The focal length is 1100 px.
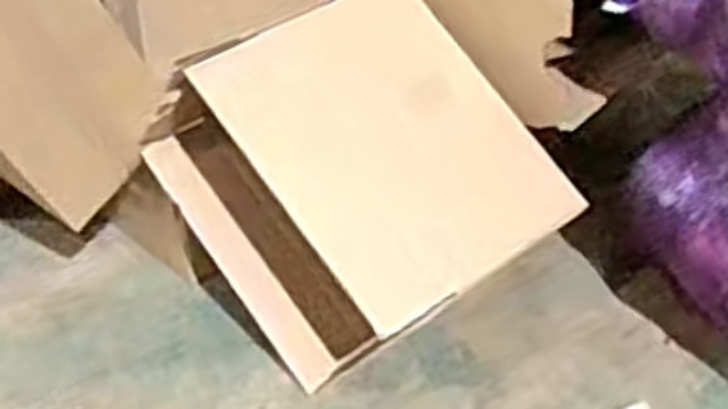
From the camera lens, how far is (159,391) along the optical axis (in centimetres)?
118.4

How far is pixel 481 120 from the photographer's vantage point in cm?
119.8

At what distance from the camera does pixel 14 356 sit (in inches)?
48.32

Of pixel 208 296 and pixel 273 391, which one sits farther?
pixel 208 296

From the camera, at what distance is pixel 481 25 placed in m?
1.255

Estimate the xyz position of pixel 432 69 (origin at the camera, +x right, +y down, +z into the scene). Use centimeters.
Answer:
(7.1, -14.5, 119.1)

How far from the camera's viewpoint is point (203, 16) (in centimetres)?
133.6

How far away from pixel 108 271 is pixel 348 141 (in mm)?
379

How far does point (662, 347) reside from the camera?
3.957 ft

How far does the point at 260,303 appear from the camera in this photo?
46.37 inches

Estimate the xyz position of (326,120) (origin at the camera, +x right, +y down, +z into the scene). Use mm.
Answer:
(-41, -89, 1159)

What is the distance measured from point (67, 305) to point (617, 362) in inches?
24.62

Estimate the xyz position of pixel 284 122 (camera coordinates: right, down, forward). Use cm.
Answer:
(-8.3, -8.6, 113.9)

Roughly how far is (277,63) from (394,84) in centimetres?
13.3

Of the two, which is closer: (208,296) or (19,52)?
(19,52)

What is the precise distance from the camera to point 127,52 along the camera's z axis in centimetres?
118.5

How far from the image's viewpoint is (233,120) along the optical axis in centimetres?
110.1

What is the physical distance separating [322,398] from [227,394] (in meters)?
0.102

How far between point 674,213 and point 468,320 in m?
0.242

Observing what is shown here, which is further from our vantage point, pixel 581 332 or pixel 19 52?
pixel 581 332

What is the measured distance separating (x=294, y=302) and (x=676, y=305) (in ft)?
1.334
